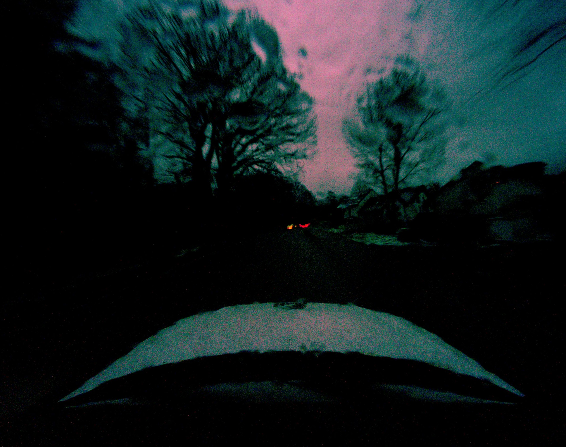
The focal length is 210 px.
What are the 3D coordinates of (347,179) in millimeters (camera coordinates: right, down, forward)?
(7255, -5066, 25175)

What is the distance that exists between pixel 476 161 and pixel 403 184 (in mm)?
14930

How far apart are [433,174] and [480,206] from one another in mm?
13894

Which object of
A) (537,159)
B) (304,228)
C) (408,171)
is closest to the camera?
(537,159)

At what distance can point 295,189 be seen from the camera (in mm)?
21642

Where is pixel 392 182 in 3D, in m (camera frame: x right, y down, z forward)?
(11.58, -4.29, 23.25)

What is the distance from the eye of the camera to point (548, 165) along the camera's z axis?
6931 millimetres

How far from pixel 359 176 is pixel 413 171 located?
544 cm

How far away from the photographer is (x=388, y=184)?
24.2 metres

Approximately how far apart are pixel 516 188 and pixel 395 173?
17.6 m

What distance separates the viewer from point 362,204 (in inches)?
2304

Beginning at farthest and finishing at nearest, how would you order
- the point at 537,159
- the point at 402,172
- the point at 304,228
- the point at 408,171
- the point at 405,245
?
the point at 304,228, the point at 402,172, the point at 408,171, the point at 405,245, the point at 537,159

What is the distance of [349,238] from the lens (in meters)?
18.8

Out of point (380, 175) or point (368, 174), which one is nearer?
point (380, 175)

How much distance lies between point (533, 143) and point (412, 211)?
2647 inches

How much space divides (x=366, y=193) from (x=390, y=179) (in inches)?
1370

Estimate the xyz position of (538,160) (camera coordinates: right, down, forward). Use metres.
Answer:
(7.14, -1.73, 6.00)

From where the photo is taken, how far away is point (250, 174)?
13.7 metres

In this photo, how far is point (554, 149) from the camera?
6.59 meters

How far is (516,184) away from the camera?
1065 inches

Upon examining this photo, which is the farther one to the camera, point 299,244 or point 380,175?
point 380,175

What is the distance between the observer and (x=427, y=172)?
2315cm

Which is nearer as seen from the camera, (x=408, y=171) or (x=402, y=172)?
(x=408, y=171)
